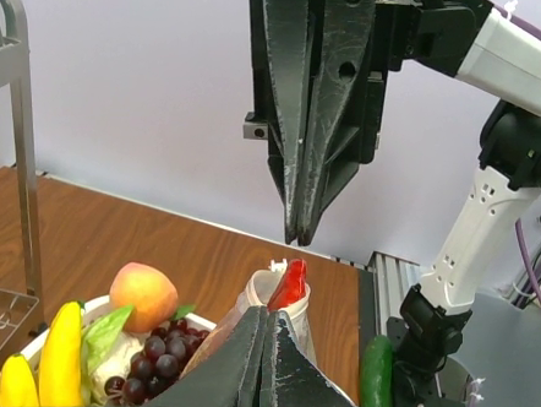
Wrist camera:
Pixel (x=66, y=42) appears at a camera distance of 0.880m.
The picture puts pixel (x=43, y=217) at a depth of 0.823m.
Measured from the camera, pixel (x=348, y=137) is 0.251m away.
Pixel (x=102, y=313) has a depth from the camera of 0.558m.
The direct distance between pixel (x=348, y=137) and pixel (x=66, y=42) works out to 0.787m.
